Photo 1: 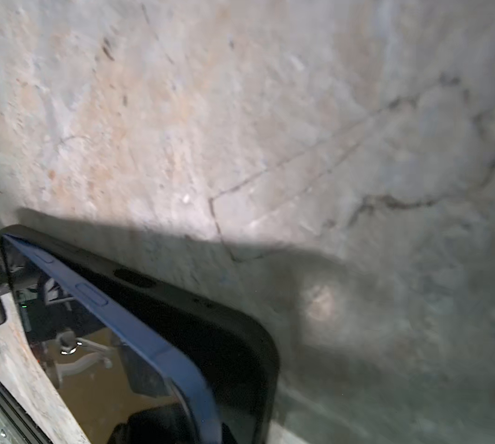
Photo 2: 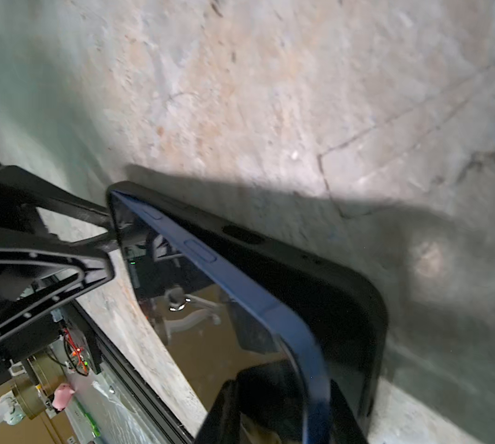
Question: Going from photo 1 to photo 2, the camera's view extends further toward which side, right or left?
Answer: left

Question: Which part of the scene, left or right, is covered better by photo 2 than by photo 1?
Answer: left

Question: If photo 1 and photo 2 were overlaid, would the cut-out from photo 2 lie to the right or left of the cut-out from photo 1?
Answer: right

